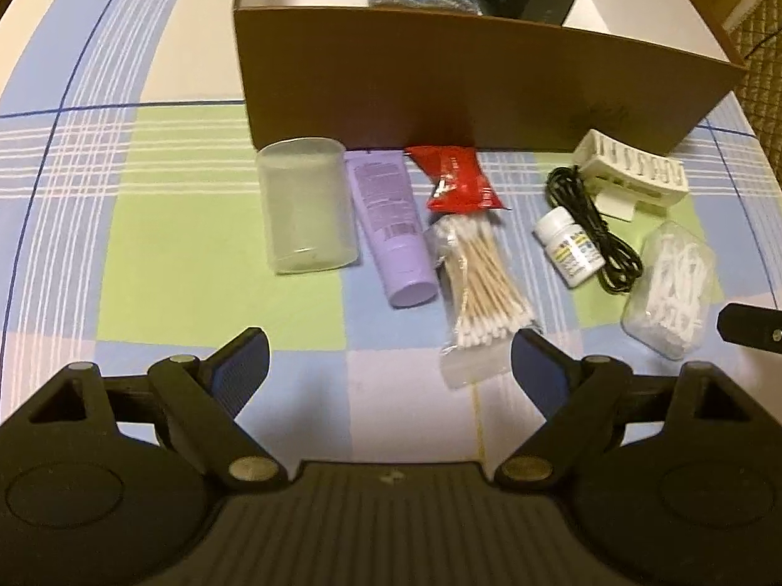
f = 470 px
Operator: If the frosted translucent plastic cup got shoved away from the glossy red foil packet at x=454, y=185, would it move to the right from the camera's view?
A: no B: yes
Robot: A
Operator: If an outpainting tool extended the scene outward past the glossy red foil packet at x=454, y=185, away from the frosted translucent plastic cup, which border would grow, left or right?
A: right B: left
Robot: A
